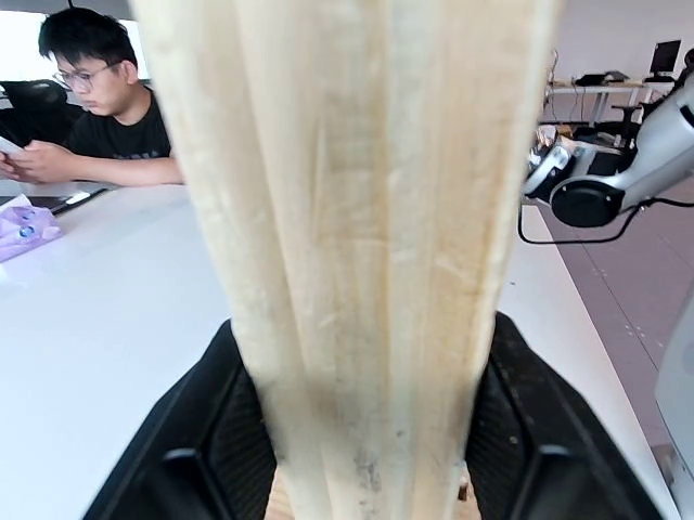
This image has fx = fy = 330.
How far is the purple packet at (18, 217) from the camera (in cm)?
60.3
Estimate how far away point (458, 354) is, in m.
0.060
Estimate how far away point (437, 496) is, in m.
0.077
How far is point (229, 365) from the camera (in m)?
0.063
